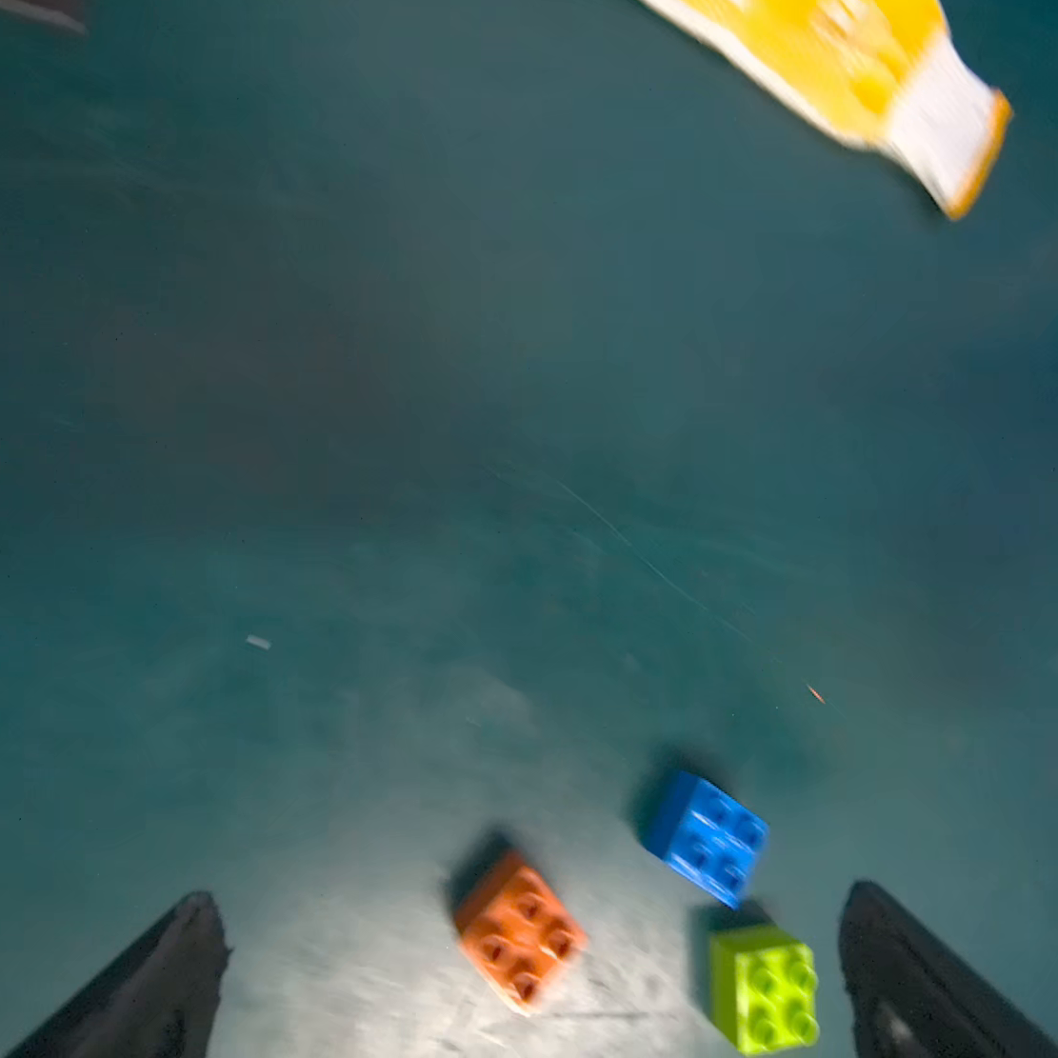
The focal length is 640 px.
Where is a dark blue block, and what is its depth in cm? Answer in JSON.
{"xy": [704, 833], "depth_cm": 23.1}
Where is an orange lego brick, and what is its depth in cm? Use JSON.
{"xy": [519, 932], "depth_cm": 20.7}
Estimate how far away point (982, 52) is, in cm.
34.8
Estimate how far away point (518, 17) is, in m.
0.264
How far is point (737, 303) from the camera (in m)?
0.282
